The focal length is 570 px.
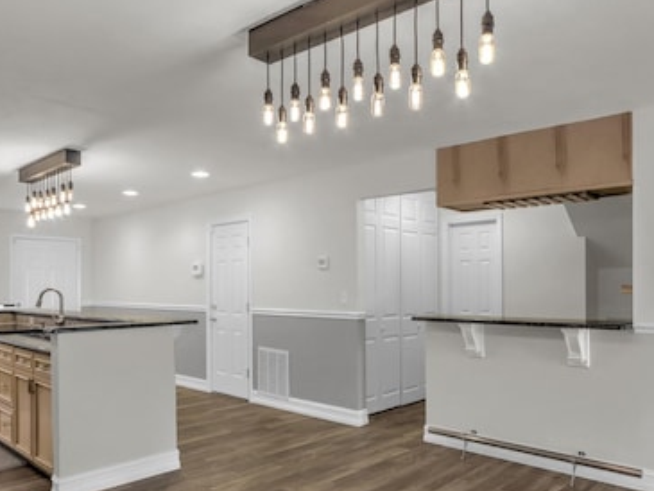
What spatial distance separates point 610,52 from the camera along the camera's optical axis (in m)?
2.73

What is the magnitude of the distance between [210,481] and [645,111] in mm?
3711

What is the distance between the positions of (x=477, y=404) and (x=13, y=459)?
3523mm

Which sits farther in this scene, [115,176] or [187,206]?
[187,206]

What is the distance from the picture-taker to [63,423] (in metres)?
3.58

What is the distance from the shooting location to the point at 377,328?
5.59 metres

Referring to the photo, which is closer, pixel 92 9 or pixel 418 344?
pixel 92 9

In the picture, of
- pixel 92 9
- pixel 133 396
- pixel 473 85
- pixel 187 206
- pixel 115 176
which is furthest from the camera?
pixel 187 206

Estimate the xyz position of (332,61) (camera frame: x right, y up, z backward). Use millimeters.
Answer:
(35, 947, -2996)

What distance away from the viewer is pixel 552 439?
3.83 metres

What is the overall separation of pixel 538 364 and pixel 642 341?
0.72 meters

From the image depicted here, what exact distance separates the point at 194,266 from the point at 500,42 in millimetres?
5421

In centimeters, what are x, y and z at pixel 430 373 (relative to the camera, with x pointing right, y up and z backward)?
(86, -106, -457)

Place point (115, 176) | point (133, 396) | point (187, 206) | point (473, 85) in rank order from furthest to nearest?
point (187, 206)
point (115, 176)
point (133, 396)
point (473, 85)

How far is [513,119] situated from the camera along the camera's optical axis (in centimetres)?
379

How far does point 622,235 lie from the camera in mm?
5573

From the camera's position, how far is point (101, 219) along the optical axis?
366 inches

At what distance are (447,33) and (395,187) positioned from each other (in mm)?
2530

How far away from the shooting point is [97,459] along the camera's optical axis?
145 inches

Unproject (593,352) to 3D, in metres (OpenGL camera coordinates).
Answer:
(1.80, -0.72, -3.67)

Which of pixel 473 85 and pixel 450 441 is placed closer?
pixel 473 85

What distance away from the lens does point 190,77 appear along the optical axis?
319cm

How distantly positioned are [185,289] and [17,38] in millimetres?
5005
